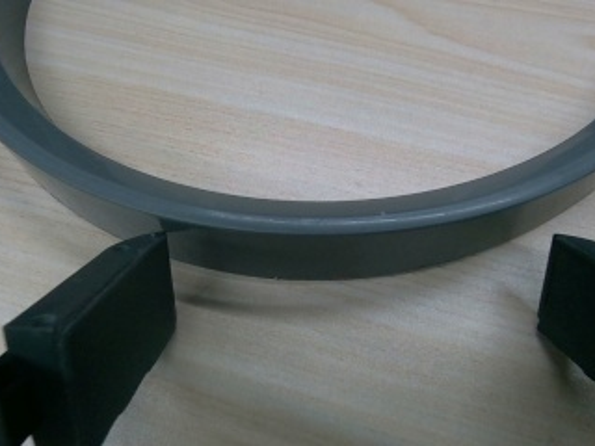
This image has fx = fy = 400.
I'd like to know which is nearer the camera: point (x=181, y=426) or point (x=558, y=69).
point (x=181, y=426)

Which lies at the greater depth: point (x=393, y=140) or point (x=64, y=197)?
point (x=393, y=140)

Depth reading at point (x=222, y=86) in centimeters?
13.6

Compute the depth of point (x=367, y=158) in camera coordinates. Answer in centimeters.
12.0

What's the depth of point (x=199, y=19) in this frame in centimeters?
15.2

